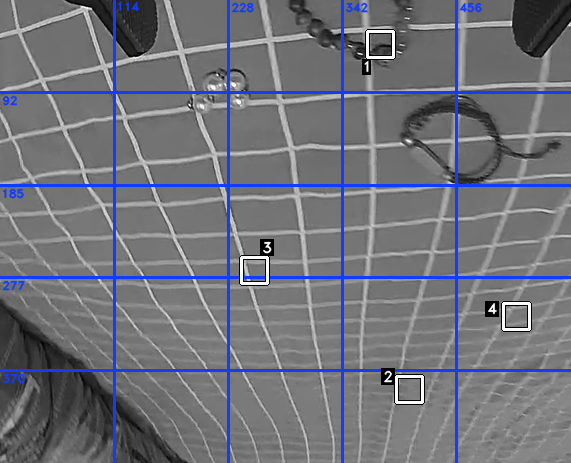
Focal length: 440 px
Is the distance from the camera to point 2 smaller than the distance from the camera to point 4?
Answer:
No.
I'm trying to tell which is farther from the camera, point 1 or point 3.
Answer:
Point 3.
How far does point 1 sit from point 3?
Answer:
219 millimeters.
